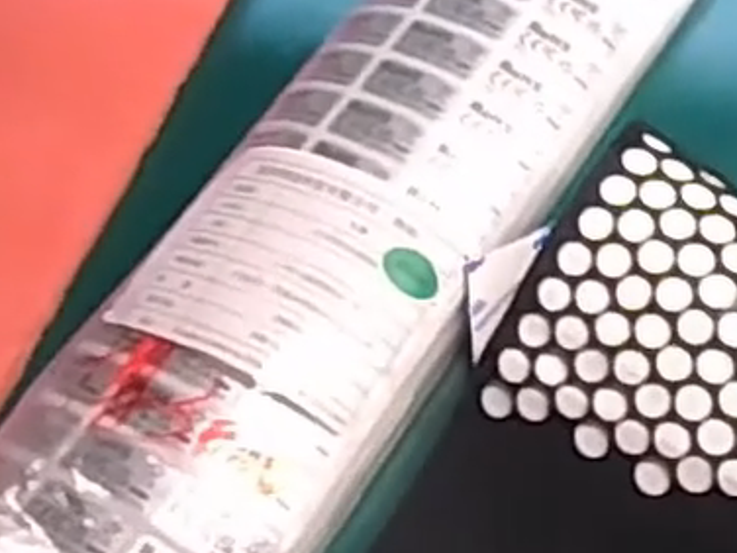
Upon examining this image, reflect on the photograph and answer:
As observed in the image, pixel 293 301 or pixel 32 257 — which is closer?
pixel 293 301

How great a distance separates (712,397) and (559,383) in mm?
44

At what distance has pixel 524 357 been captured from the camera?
14.43 inches

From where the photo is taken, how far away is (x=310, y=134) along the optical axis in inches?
16.73

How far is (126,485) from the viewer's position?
0.367 meters

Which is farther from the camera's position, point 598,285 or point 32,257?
point 32,257

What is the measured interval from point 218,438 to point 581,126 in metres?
0.158

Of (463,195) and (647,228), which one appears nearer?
(647,228)

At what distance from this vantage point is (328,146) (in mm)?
420

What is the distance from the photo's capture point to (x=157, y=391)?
1.244ft

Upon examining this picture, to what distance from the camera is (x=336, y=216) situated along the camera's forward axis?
399mm

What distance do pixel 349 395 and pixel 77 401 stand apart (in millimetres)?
79

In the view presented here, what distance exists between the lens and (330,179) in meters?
0.409

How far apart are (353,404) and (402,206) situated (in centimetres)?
6.4

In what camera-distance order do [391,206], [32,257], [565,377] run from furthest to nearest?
[32,257] → [391,206] → [565,377]

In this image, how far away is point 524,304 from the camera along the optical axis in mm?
368

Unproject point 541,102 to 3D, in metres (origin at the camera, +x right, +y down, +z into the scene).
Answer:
(0.057, -0.057, 0.423)

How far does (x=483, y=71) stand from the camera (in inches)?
16.81

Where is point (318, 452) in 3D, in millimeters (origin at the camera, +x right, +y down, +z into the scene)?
(-14, 51, 376)

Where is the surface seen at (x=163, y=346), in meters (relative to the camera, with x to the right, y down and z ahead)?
(-0.059, 0.021, 0.389)

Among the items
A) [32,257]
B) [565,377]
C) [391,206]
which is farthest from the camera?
[32,257]

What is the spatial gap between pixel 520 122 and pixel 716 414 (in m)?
0.125

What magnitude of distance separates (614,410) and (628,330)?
0.075 feet
